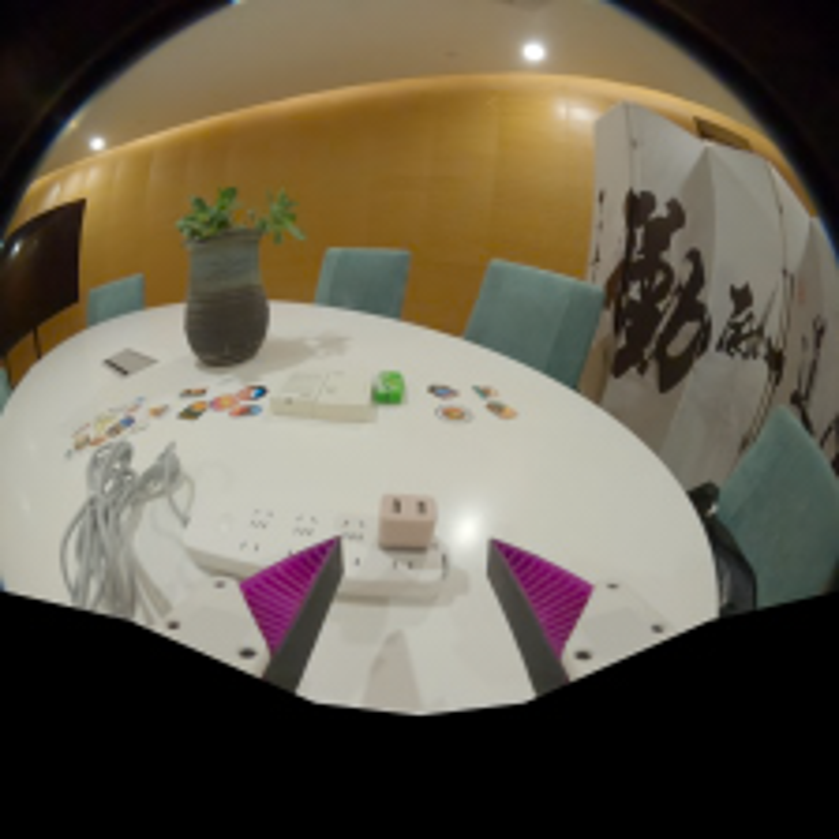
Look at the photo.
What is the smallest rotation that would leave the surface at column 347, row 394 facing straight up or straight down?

Approx. 1 deg

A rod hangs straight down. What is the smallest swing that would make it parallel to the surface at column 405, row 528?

Approx. 4 deg

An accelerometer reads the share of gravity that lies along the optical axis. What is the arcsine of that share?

Approx. 30 deg

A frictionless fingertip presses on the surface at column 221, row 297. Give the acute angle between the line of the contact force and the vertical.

Approx. 77 deg

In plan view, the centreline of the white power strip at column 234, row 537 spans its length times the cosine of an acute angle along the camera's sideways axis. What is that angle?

Approx. 1 deg

